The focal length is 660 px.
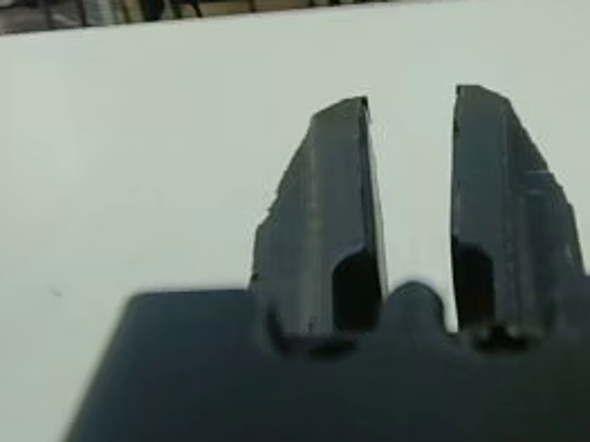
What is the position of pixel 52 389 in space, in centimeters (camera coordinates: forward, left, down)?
(24.3, 7.6, 5.3)

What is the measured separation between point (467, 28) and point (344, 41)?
0.094 metres

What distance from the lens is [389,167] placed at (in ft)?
1.055

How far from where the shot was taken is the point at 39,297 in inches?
11.37

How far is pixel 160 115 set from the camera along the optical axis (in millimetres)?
427

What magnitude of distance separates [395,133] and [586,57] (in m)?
0.150

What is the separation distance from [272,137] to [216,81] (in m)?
0.108

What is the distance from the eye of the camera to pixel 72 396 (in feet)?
0.783

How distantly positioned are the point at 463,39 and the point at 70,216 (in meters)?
0.282

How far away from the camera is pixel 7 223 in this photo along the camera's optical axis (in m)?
0.345

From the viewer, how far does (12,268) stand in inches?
12.19

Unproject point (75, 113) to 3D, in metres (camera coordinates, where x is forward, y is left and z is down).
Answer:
(0.454, 0.137, -0.070)

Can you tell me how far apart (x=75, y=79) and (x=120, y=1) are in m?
2.110

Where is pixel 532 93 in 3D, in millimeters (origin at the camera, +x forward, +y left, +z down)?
(363, -136, -73)

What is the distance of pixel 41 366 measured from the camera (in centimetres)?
25.3

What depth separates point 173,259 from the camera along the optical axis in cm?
29.3

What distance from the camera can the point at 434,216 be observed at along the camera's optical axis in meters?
0.279
